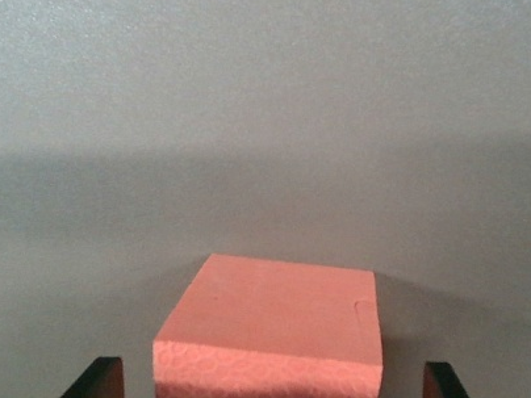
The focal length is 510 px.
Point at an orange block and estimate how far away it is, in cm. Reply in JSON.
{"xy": [271, 360], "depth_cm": 12.8}
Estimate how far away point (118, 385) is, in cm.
14.8
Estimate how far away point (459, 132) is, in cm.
16.8
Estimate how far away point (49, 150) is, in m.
0.180
